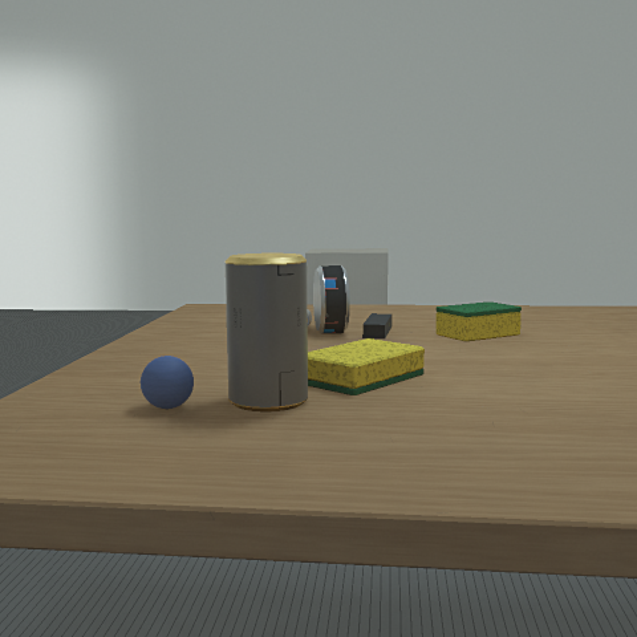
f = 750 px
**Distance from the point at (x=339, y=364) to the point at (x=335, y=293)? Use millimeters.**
about 258 mm

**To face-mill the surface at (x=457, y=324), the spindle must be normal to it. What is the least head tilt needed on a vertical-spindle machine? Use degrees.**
about 89 deg

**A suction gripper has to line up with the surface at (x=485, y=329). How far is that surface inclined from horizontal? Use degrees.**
about 90 deg

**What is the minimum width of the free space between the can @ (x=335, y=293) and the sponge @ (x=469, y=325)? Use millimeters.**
about 108 mm

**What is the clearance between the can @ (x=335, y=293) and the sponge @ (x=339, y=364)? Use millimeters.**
about 145 mm

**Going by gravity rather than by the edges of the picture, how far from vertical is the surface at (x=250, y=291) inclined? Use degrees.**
about 0 deg

